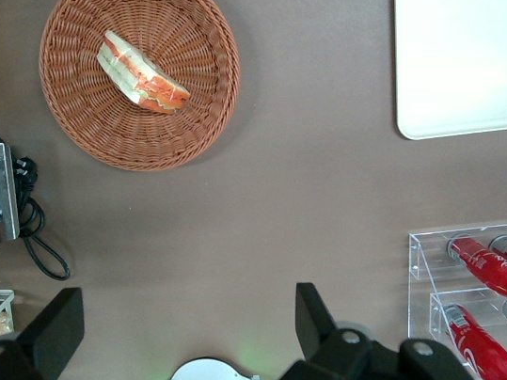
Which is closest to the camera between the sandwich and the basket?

The nearer one is the sandwich.

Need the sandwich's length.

I'd guess 14.8 cm.

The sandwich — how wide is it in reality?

Approximately 5.7 cm.

